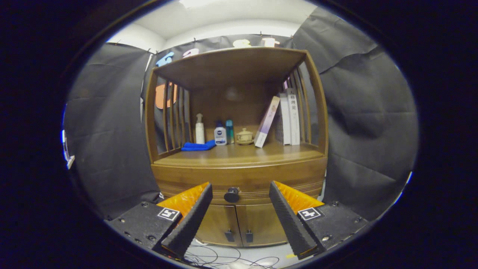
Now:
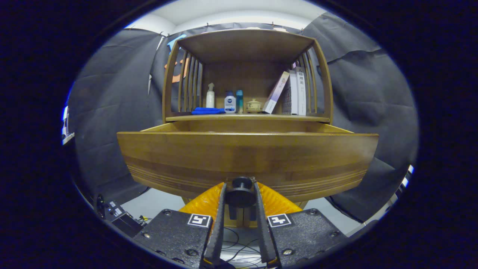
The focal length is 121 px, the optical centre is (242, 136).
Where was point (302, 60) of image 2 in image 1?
[293, 79]
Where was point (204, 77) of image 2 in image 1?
[191, 105]
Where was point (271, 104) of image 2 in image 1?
[261, 137]
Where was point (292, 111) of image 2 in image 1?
[285, 141]
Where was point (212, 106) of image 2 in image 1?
[202, 139]
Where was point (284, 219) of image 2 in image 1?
on the gripper
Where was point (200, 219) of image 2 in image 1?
on the gripper
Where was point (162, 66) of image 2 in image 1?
hidden
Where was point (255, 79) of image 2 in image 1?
[245, 105]
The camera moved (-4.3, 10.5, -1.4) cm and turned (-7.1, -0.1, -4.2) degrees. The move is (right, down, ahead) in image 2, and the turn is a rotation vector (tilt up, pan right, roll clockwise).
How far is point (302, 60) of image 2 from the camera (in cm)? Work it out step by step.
Same point in image 1: (293, 79)
Lens distortion: too large to triangulate
Depth by eye ≈ 40.2 cm
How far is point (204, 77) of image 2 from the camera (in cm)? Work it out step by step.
Same point in image 1: (191, 105)
Lens distortion: too large to triangulate
Depth by eye ≈ 61.1 cm
